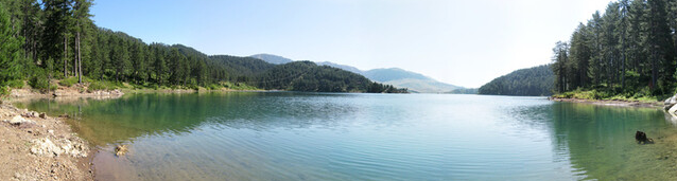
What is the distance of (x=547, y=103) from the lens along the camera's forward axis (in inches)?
2103

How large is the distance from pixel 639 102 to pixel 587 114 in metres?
18.8

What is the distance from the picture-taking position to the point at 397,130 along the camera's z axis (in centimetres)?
2066

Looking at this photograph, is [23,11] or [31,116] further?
[23,11]

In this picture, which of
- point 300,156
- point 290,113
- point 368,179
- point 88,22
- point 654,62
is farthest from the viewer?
point 88,22

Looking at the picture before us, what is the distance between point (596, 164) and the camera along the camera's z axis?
1065 centimetres

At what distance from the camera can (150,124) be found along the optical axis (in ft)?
69.1

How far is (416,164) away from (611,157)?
24.7 feet

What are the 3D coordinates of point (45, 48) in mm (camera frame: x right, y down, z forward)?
(-45077, -6741, 62657)

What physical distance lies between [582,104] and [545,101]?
19129mm

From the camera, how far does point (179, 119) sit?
24.6 m

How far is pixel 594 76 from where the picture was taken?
60.0 m

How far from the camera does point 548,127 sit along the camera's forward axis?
21044 millimetres

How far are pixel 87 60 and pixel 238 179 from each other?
80358mm

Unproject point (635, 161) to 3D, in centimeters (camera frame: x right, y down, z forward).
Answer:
(1042, 251, 1071)

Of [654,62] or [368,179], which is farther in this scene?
[654,62]

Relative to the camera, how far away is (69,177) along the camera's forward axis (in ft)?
31.1

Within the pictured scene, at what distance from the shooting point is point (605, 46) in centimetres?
5576

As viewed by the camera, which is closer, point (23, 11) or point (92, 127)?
point (92, 127)

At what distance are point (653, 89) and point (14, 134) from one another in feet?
195

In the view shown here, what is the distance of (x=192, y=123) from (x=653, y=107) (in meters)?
44.0

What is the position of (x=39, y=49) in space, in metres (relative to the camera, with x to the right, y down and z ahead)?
(-47.82, -6.85, 65.42)

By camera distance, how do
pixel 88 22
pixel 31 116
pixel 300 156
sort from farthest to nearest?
1. pixel 88 22
2. pixel 31 116
3. pixel 300 156
